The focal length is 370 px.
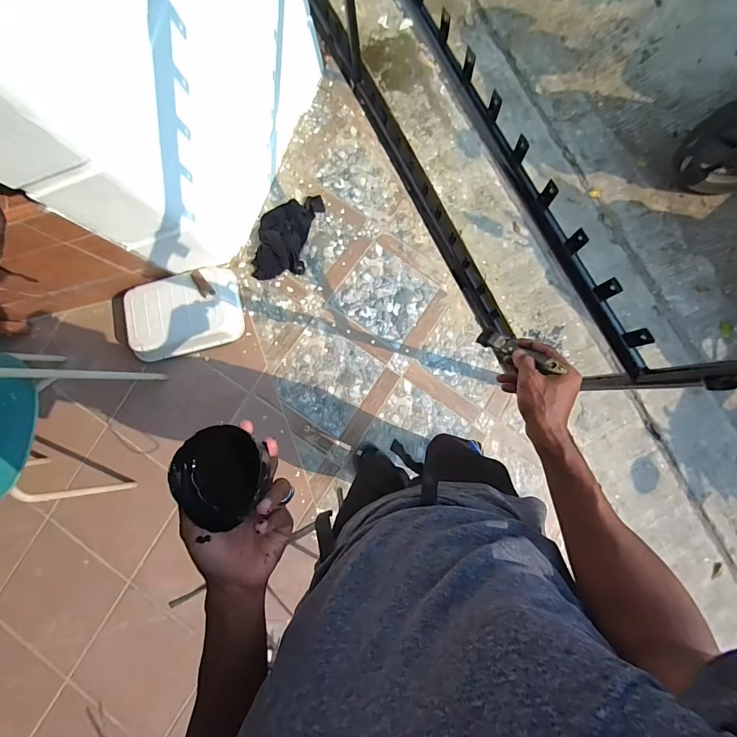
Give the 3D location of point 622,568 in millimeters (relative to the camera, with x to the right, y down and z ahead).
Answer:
(239, 188, 358)

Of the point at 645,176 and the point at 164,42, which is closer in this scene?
the point at 164,42

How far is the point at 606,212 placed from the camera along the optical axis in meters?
1.553

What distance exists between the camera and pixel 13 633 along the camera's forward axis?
1.297 meters

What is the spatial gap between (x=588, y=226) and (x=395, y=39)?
116.3cm

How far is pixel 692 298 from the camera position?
1.492 metres

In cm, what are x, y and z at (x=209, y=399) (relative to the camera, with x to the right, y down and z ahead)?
(-58.1, 11.1, 133.9)

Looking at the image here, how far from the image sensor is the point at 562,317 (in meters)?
1.476

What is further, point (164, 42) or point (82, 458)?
point (82, 458)

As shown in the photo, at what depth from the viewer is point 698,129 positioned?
1.353 meters

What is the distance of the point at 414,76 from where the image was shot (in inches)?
62.33

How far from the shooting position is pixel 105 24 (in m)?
0.695

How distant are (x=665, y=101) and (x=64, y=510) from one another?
291.0cm

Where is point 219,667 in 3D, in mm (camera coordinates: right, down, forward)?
(-141, 281, 350)

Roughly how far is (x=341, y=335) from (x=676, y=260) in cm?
139.9

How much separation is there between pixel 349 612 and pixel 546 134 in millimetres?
1895

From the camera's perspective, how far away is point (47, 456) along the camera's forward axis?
132.7cm

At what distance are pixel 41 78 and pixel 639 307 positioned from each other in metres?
1.872

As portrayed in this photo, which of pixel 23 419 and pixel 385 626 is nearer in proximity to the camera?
pixel 385 626

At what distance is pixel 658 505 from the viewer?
1.361 metres

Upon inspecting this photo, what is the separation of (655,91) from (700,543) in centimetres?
181.5

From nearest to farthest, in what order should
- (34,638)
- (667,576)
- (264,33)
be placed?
1. (667,576)
2. (264,33)
3. (34,638)

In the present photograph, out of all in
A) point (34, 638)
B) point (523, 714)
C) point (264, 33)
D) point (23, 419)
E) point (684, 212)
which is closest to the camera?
point (523, 714)
